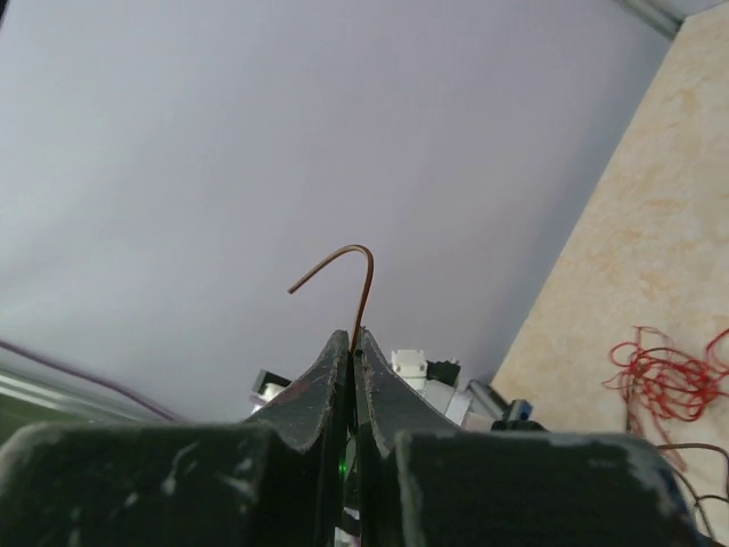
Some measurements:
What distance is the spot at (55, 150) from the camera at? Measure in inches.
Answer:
The distance from the camera to the spot at (55, 150) is 26.1 in.
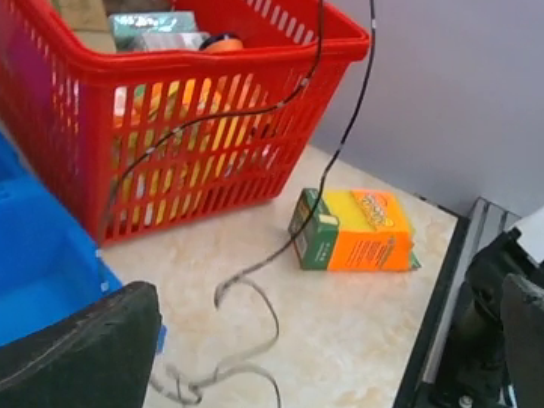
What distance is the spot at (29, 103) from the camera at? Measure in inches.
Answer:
The distance from the camera to the spot at (29, 103) is 23.6 in.
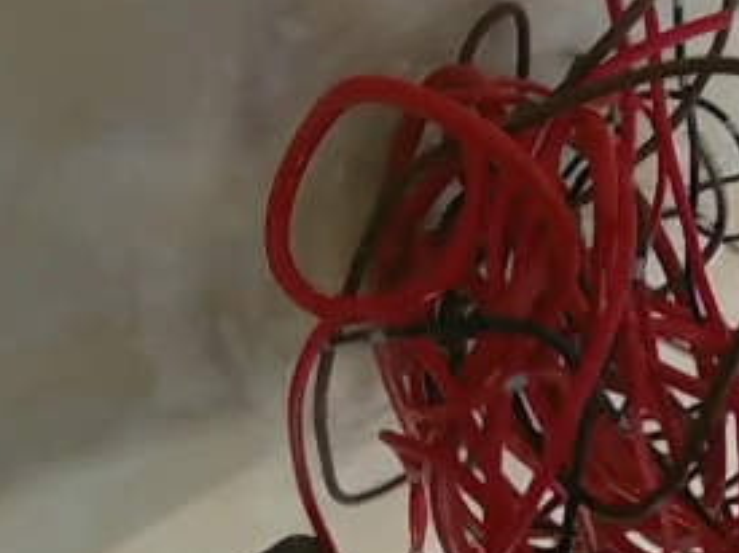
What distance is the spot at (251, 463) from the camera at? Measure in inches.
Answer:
The distance from the camera to the spot at (251, 463) is 6.6 in.
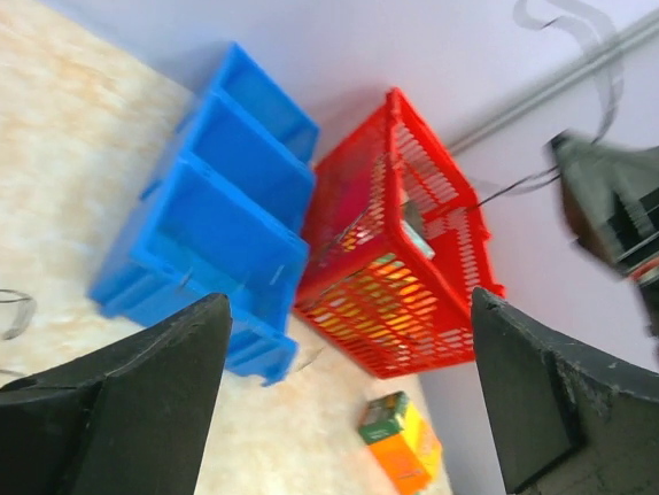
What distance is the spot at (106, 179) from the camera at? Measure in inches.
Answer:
The distance from the camera to the spot at (106, 179) is 21.1 in.
